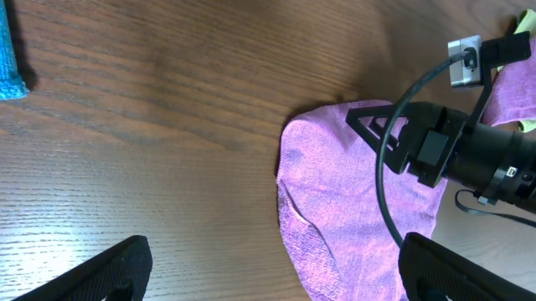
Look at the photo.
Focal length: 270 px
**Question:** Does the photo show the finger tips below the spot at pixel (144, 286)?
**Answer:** No

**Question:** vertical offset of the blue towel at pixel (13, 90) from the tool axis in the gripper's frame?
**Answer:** 1.2 in up

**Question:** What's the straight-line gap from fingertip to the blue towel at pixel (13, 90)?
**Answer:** Around 7.7 in

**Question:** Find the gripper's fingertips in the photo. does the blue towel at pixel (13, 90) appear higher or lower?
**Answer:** Higher

